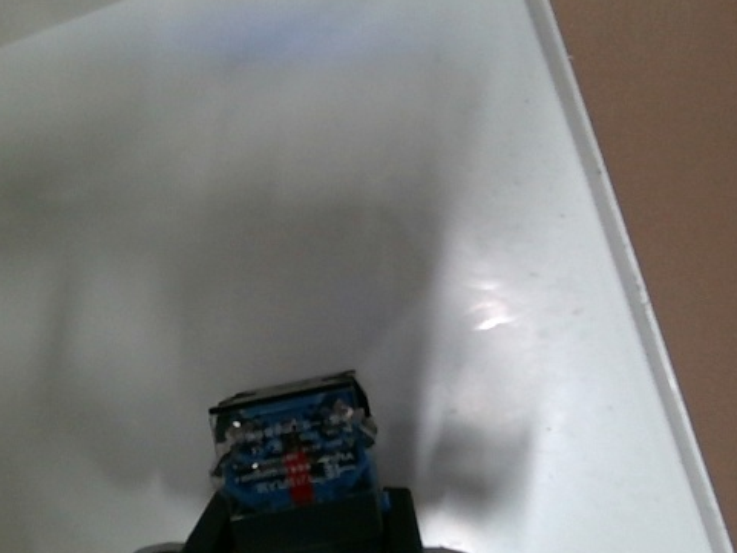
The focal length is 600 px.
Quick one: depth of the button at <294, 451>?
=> 12.9 cm
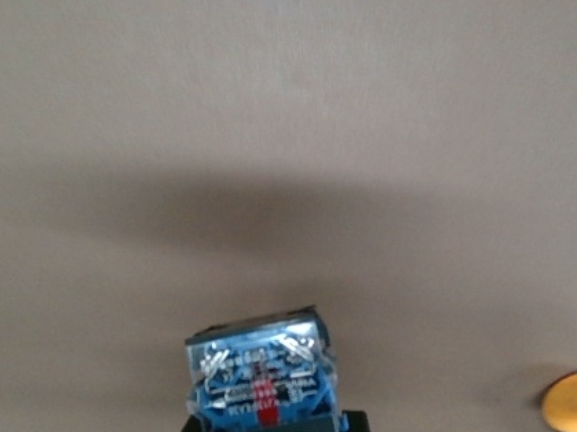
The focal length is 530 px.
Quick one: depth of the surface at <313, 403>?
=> 12.8 cm
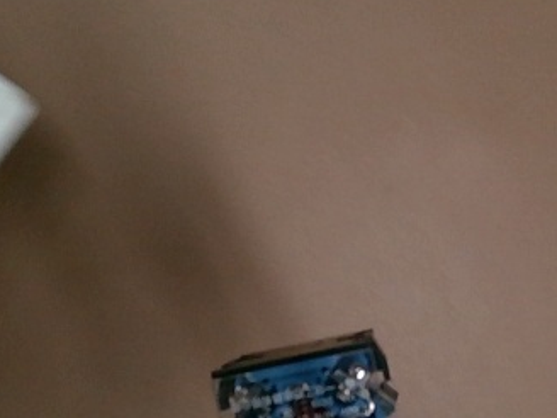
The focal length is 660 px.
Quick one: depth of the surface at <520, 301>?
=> 40.1 cm
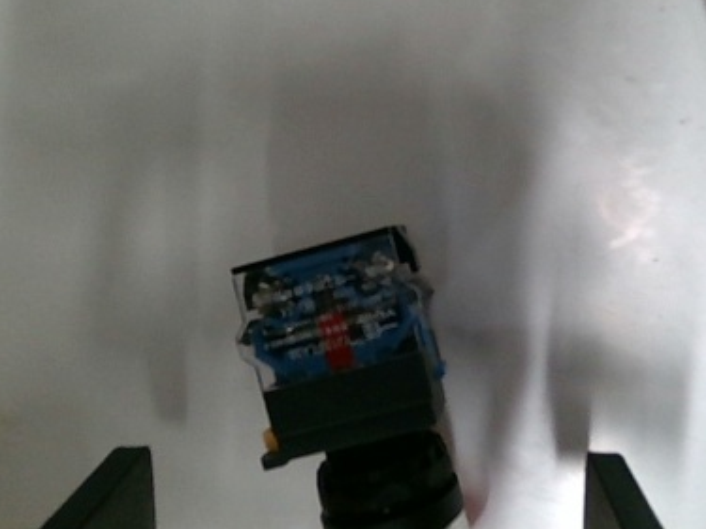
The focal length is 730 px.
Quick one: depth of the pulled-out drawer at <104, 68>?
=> 17.6 cm
